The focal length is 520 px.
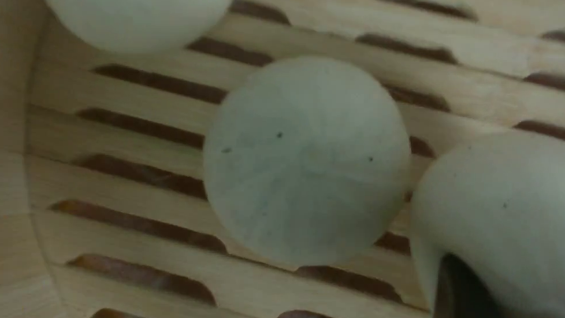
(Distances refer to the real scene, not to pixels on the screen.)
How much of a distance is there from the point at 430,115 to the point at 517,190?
0.187 ft

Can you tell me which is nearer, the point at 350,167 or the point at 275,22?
the point at 350,167

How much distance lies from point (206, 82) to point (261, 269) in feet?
0.191

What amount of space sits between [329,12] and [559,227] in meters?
0.092

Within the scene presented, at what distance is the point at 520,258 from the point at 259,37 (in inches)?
3.84

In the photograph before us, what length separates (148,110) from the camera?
0.521ft

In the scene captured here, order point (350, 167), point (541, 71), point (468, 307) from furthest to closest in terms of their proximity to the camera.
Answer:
point (541, 71), point (350, 167), point (468, 307)

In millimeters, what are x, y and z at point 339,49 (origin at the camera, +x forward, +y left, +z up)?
(154, -17, 32)

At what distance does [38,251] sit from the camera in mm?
161

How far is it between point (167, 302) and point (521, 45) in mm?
128

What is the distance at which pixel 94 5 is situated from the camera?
13.7 cm

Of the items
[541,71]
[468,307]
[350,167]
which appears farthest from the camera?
[541,71]

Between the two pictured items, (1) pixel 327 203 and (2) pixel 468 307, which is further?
(1) pixel 327 203

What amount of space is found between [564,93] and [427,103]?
0.038 meters

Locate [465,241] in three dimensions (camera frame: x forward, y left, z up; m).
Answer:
(0.098, -0.035, -0.016)

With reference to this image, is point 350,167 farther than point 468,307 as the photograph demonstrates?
Yes

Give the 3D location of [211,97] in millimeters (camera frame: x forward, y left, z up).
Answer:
(158, 21, 18)

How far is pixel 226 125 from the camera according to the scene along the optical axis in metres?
0.128

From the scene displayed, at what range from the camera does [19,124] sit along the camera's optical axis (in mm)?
161

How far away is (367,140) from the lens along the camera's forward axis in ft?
0.408

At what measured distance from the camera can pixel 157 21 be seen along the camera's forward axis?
14.0 cm

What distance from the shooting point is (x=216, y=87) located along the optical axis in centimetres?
15.7

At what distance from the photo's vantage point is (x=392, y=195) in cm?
12.8
